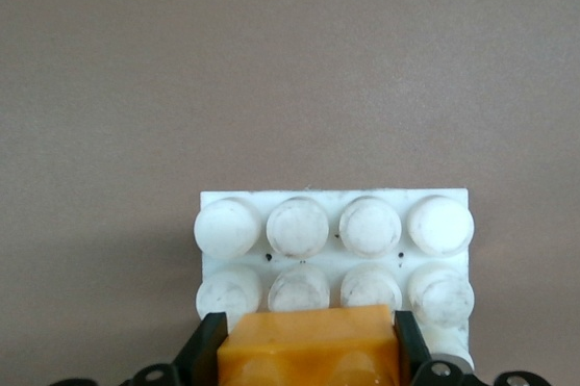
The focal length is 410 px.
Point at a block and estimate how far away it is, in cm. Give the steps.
Location: (307, 360)
Endpoints: (218, 363), (399, 363)
Size in pixels = 399 − 218 = 181 px
Actual size ≈ 5.9 cm
Distance from the camera = focal length × actual size ÷ size in pixels = 410 × 5.9 ÷ 181 = 13.4 cm
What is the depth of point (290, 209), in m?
0.174
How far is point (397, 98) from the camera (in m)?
0.195
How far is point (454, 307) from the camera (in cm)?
17.3
